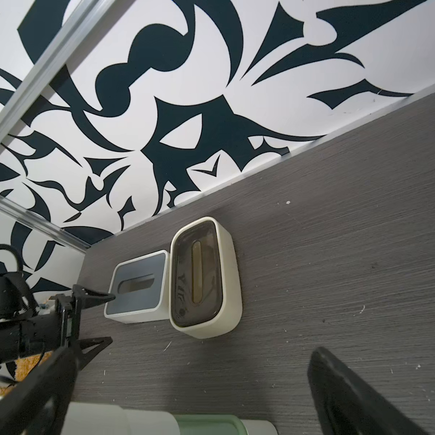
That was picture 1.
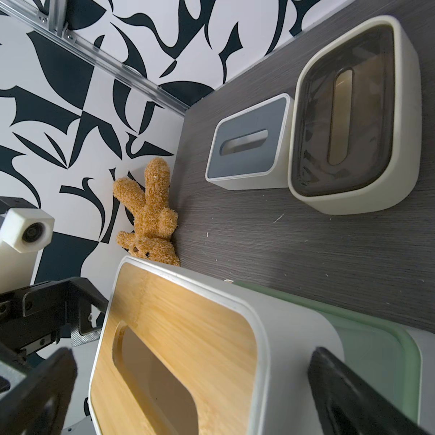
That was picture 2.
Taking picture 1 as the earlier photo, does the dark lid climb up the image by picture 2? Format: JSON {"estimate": "yes"}
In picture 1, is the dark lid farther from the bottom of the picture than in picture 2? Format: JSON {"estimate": "no"}
